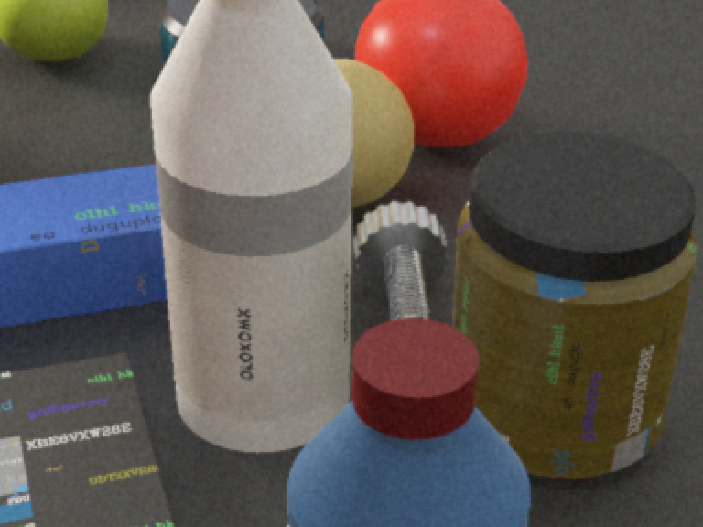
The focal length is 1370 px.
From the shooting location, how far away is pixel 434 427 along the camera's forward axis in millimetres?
317

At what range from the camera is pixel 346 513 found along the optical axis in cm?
32.6

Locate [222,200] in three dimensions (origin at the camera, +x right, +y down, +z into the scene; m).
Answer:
(-0.040, -0.020, 0.438)

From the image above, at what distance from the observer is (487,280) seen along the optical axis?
0.449m

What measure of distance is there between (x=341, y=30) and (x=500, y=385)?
1.222ft

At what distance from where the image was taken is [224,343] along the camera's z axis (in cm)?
47.1

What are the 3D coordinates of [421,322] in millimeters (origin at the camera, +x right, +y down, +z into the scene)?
(17, 15, 334)

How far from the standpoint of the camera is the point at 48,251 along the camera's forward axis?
0.544 metres

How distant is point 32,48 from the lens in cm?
72.5

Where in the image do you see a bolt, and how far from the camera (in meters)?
(401,257), 0.556 meters

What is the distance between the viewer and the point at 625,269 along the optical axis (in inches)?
17.00

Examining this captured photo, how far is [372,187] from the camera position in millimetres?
605
